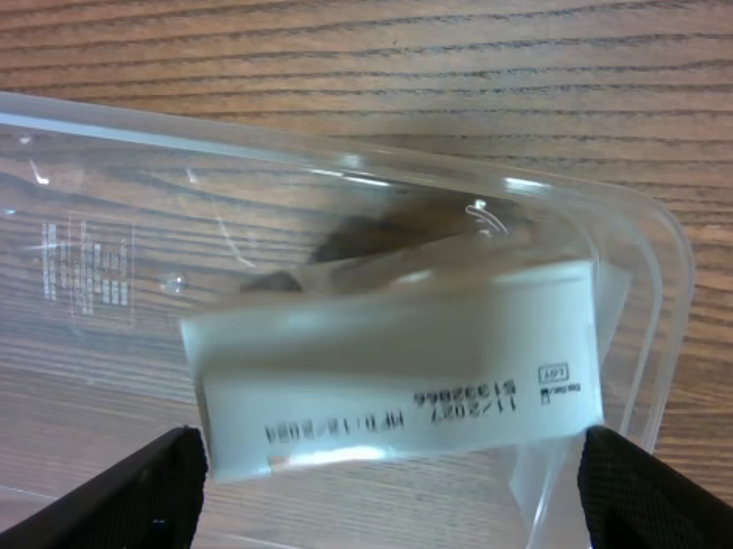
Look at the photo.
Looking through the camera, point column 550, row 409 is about 0.11 m away.
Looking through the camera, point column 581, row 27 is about 0.18 m away.
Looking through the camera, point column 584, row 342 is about 0.11 m away.
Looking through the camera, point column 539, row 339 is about 0.11 m away.
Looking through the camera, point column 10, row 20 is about 0.21 m away.
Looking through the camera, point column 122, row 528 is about 0.07 m away.
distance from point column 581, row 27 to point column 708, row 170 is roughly 0.07 m
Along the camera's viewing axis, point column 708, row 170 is 0.18 m out.
